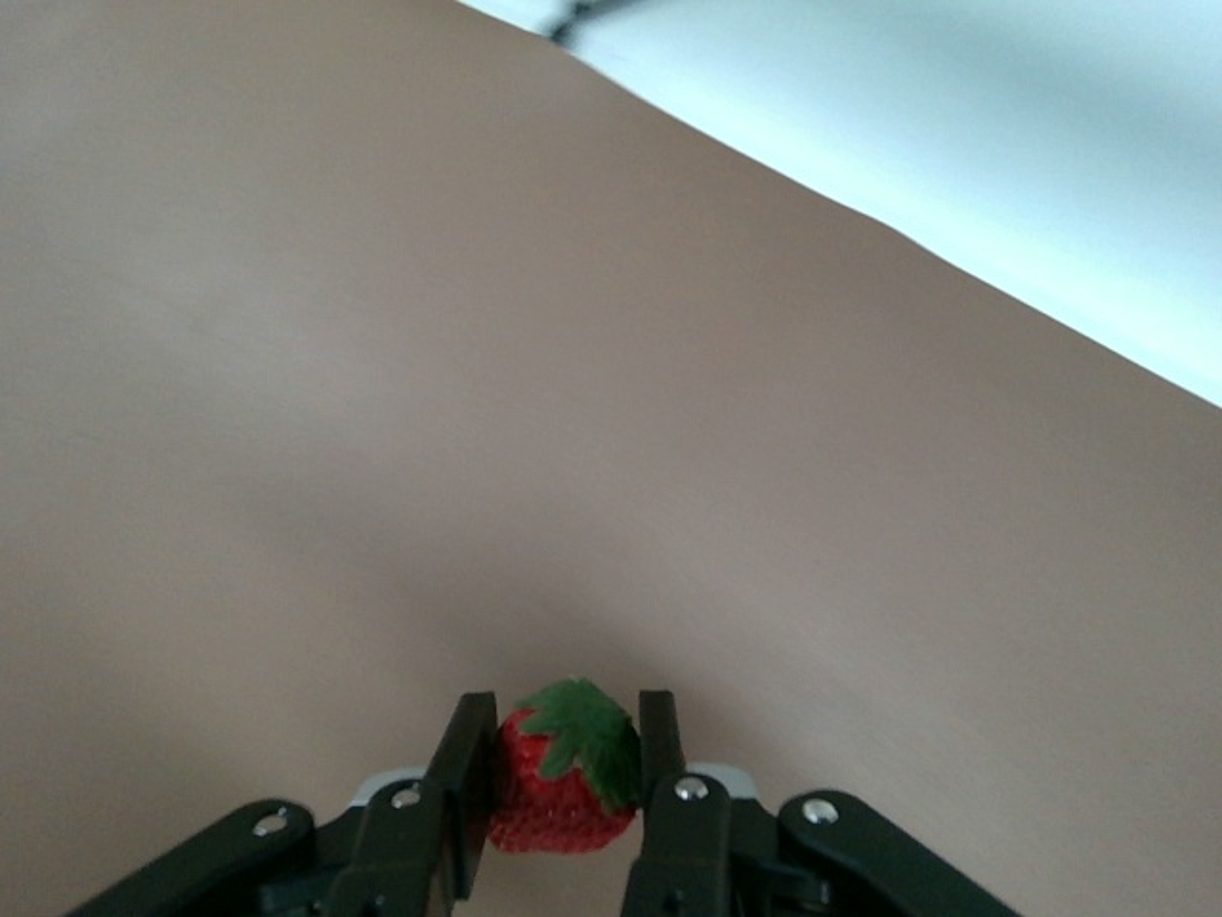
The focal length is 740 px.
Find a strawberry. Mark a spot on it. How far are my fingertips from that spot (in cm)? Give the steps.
Where the fingertips would meet: at (567, 730), depth ~ 16.4 cm
Strawberry: at (566, 746), depth ~ 14.0 cm
Ahead = object depth - fingertip depth = 14.0 - 16.4 = -2.4 cm
Right of the fingertips ~ 0.1 cm
Down from the fingertips ~ -0.6 cm
Straight-line distance = sqrt(ahead**2 + right**2 + down**2) = sqrt((-2.4)**2 + 0.1**2 + (-0.6)**2) = 2.5 cm
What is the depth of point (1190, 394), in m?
0.28
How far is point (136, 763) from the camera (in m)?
0.28
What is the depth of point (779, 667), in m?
0.27
